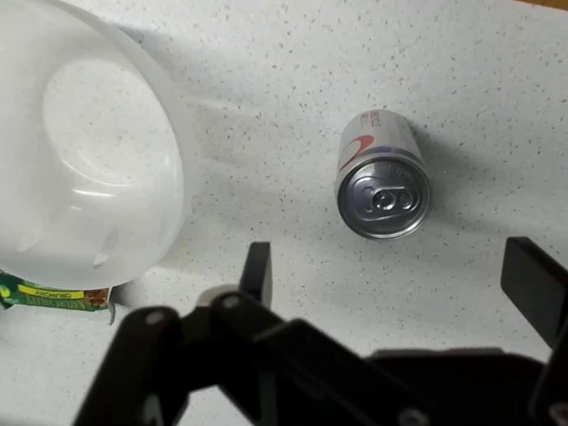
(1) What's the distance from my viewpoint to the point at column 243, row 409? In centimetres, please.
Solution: About 11.0 centimetres from the camera.
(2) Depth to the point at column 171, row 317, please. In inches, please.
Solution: It's 4.3 inches away.
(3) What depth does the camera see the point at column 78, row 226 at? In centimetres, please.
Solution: Maybe 37.3 centimetres.
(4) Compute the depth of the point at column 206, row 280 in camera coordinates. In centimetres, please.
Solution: Around 41.1 centimetres.
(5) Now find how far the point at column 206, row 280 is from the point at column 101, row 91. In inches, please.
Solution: Best guess: 7.3 inches.
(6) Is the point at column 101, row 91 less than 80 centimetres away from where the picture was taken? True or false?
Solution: True
